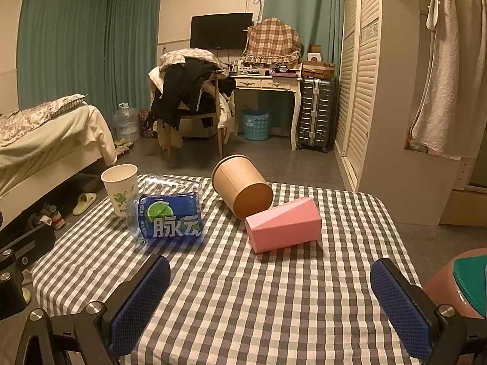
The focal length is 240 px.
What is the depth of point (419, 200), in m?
1.183
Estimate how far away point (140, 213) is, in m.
0.298
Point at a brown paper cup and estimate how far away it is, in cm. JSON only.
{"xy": [241, 186], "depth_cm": 36.1}
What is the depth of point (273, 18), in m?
2.104
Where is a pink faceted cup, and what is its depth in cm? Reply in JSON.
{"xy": [284, 225], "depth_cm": 31.0}
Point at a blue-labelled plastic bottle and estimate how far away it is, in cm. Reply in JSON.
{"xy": [165, 221], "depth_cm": 30.7}
